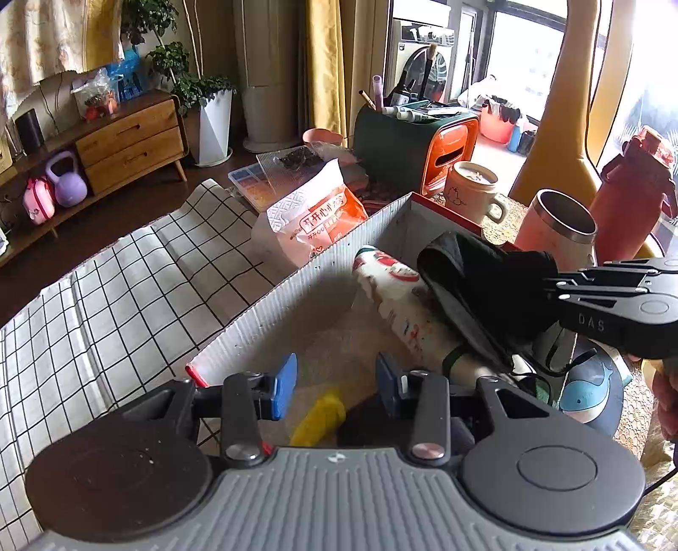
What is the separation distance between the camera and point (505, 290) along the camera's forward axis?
7.95 inches

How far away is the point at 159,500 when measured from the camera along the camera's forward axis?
4.0 cm

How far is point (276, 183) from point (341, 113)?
1.205 m

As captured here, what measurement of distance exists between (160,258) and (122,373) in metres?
0.172

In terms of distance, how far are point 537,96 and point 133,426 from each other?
2.875 metres

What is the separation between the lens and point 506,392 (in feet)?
0.260

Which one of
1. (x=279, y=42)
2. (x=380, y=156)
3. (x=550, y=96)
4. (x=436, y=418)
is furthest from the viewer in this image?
(x=279, y=42)

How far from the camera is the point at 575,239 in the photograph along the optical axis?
0.250m

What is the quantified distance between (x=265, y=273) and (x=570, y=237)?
1.104 feet

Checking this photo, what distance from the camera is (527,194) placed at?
0.858 metres

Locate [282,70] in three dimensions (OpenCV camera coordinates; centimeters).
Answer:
(-25.9, -101.1, 126.7)

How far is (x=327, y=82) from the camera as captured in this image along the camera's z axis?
4.141 ft

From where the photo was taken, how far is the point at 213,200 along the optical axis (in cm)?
44.4

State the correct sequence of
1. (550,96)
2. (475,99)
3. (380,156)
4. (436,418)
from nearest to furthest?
(436,418) < (380,156) < (550,96) < (475,99)

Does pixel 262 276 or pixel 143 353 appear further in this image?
pixel 262 276

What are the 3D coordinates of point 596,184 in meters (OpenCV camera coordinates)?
(0.756, -0.281, 0.654)

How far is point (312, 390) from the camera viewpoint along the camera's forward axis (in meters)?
0.264

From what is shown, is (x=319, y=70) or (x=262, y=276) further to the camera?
(x=319, y=70)

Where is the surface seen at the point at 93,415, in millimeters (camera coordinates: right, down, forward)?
(-250, 139, 235)

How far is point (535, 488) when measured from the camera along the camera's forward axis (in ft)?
0.134

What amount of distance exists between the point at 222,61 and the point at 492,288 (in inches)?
65.59

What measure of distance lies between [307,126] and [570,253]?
145.9 centimetres

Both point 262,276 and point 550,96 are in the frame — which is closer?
point 262,276
